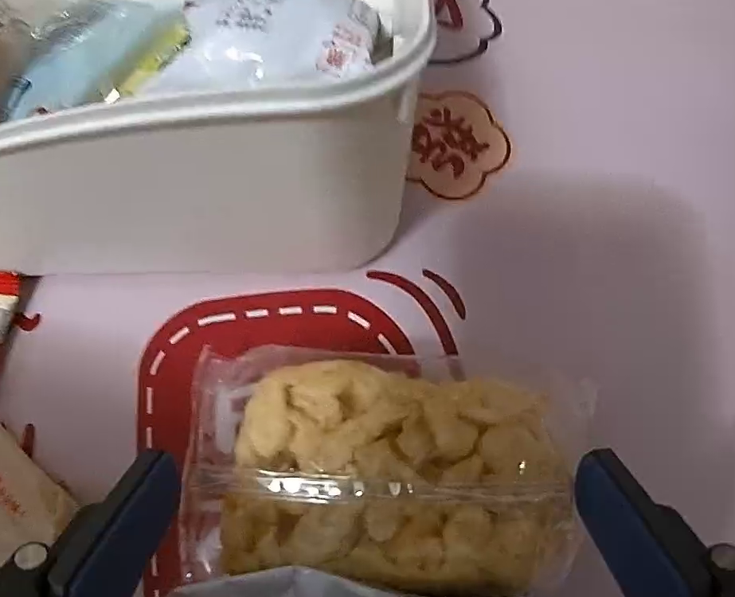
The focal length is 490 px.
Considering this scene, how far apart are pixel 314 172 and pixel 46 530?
136 mm

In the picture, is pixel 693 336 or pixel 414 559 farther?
pixel 693 336

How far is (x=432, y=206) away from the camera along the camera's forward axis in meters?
0.171

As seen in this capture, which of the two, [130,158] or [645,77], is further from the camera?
[645,77]

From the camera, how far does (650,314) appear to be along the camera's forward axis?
151mm

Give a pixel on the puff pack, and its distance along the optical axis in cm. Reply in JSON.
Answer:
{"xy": [384, 472], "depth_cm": 10.9}

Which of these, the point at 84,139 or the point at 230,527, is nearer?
the point at 84,139

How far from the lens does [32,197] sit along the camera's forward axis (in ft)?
0.354

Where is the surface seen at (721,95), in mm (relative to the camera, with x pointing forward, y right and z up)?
(198, 193, 114)

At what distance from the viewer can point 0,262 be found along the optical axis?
0.488 feet

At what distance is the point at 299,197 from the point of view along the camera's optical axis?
112 millimetres

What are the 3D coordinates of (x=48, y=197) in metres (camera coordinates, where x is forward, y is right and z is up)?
(0.108, -0.085, 0.028)

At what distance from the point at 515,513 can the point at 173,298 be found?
0.129 metres

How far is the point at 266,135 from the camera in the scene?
0.089 m

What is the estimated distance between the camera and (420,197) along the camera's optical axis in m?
0.173

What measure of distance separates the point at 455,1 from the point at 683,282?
7.24 inches

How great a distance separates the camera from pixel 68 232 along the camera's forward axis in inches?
5.06

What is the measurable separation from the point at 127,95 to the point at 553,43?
0.207 metres
